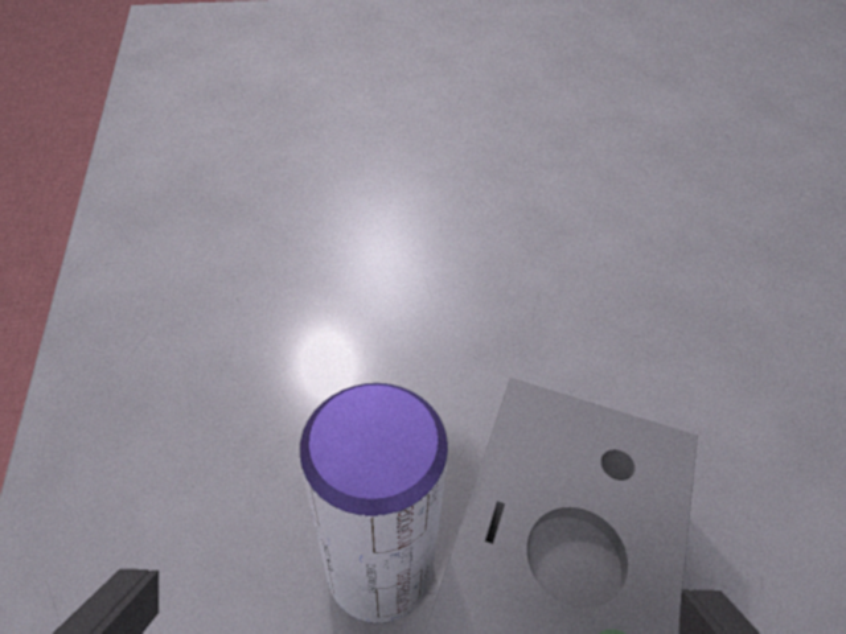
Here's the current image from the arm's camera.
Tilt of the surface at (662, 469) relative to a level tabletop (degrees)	0
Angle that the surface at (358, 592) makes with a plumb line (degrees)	0
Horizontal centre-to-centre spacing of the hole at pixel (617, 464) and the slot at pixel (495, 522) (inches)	2.7
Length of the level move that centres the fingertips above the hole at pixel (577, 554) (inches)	3.8
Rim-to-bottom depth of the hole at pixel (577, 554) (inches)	0.4
